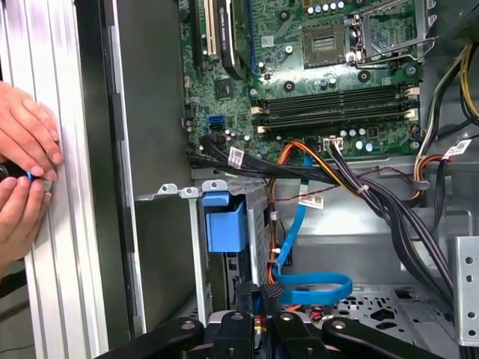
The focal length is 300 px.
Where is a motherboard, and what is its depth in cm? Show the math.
Pixel: (319, 72)
Endpoints: (184, 80), (420, 80)
Size in pixels = 420 - 184 = 236 px
Physical size ~ 24.7 cm
Distance from the camera = focal length * physical size / size in pixels = 300 * 24.7 / 236 = 31.4 cm
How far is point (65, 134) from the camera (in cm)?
41.9
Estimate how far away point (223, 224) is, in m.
0.195
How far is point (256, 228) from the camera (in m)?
0.210
